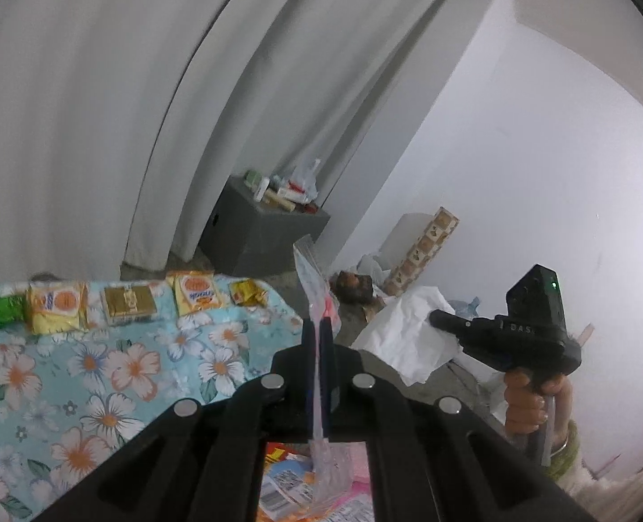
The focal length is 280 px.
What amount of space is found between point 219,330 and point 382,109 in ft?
5.07

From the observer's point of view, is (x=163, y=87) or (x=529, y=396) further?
(x=163, y=87)

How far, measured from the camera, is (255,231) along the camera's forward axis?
1.16 meters

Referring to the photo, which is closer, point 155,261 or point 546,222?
point 155,261

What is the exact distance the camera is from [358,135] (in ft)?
5.05

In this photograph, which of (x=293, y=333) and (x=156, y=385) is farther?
(x=293, y=333)

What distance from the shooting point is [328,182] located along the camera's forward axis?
1.68m

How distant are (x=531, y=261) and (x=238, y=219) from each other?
1.82m

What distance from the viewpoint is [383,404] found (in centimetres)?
7.1

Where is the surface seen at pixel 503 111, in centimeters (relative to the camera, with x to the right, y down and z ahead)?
(132.9, -107.7, 146.1)

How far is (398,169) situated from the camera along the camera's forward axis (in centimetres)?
148.0

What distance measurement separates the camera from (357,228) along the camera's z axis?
1616 mm

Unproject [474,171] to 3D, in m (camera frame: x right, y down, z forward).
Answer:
(1.070, -0.624, 1.644)

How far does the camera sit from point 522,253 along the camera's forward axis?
1.50m

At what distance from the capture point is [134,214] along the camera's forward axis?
0.91m

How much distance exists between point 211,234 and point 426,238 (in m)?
1.30

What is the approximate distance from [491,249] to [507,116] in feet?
3.24
